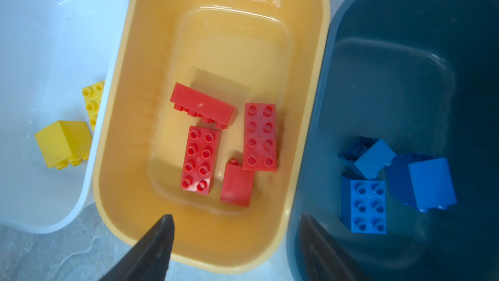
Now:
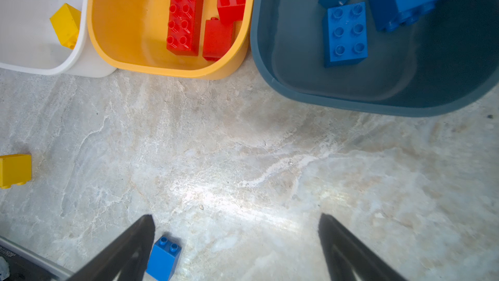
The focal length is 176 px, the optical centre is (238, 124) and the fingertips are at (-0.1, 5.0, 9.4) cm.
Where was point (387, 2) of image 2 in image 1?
[406, 190]
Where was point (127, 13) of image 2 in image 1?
[136, 144]
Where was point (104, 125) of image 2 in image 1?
[92, 246]
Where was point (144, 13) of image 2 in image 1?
[153, 133]
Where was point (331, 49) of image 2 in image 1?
[353, 221]
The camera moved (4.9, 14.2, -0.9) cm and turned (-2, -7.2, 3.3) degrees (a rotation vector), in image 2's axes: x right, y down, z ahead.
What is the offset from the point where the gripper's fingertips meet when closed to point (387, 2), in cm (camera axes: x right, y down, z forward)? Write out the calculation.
Same point in image 1: (406, 190)
Lens distortion: small
Without the rotation = (406, 190) rotated by (2, 7.2, -3.3) degrees = (456, 180)
Parallax in y = 180 - 2 = 178 px
Pixels from centre = 180 - 124 = 56 px
Depth = (focal length × move down - pixels from centre × move ahead) / parallax = (176 × 14.2 - 56 × (-0.9)) / 178 = (2499.2 - (-50.4)) / 178 = 2549.6 / 178 = 14.3 cm
Right of the camera ≈ 12.3 cm
Down from the camera ≈ -9.3 cm
Offset = (right, down, depth) - fingertips = (12.3, -9.3, 14.3) - (-0.1, 5.0, 9.4) = (12.4, -14.3, 4.9) cm
Between the fingers? no
